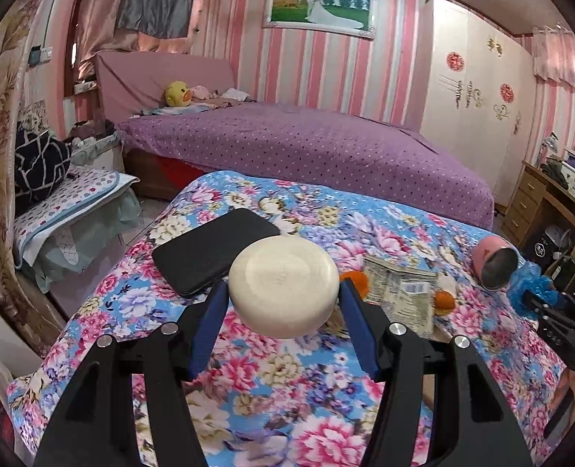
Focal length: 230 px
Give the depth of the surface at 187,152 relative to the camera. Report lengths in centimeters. 99.5 cm
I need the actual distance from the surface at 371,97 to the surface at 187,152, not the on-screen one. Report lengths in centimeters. 232.9 cm
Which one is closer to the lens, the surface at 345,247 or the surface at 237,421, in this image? the surface at 237,421
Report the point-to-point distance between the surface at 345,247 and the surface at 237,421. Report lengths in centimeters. 24.3 cm
